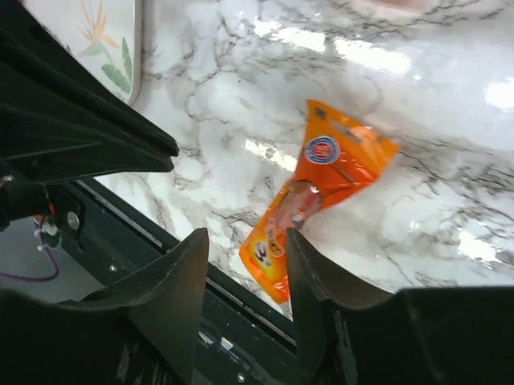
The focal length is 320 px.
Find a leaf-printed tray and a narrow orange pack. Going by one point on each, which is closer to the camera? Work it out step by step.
Leaf-printed tray: pixel (99, 31), depth ≈ 36.8 cm
Narrow orange pack: pixel (345, 156), depth ≈ 23.3 cm
Depths: 23.3 < 36.8
Closer to the camera: narrow orange pack
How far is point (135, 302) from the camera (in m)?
0.07
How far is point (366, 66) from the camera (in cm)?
23.7
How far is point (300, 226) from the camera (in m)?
0.26
